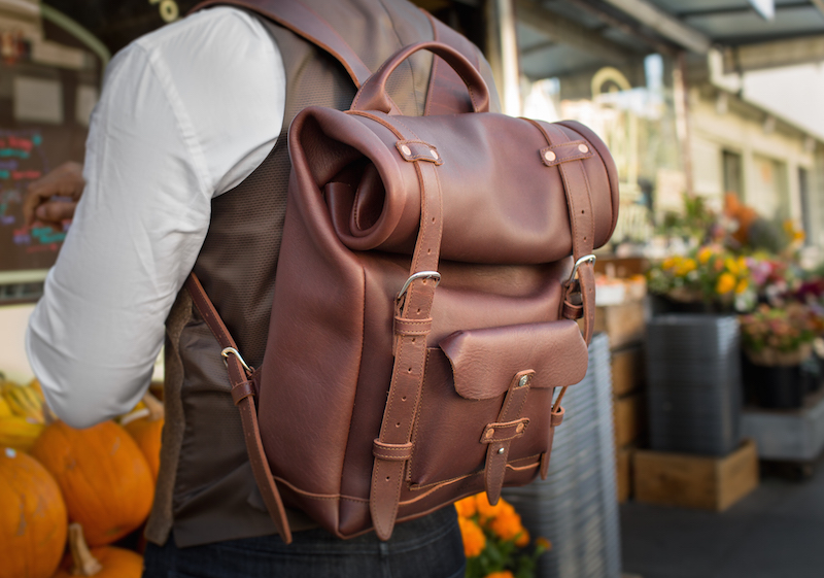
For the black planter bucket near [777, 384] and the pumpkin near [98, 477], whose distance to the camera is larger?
Probably the black planter bucket.
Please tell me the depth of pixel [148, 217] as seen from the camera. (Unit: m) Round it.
Pixel [148, 217] sits about 1.2 metres away.
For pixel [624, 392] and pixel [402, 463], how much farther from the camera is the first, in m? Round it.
1.8 metres more distance.
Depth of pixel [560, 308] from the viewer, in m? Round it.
Approximately 1.3 metres.
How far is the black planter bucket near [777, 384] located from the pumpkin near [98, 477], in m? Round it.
About 2.2 metres.
